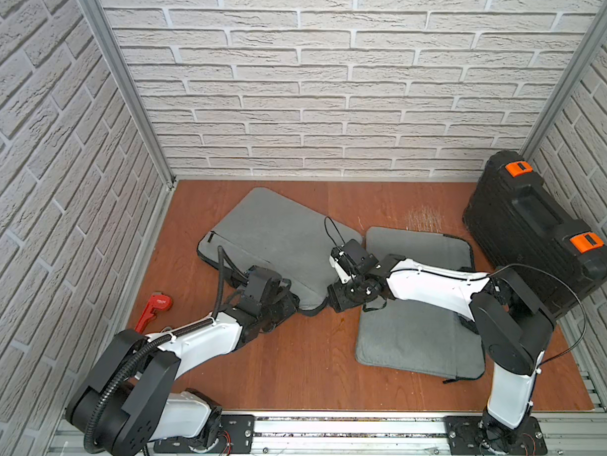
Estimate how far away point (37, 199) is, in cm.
68.8
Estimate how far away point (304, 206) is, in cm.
113.1
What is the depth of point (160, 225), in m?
1.134
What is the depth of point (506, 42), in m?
0.911
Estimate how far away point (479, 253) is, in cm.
104.2
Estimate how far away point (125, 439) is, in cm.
41.1
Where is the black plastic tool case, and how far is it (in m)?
(514, 221), 0.877 m
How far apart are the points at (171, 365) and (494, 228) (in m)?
0.832
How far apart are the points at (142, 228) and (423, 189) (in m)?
0.913
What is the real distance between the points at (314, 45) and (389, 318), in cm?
71.2
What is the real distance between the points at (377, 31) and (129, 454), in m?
0.943
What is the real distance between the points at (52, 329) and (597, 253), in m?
1.118
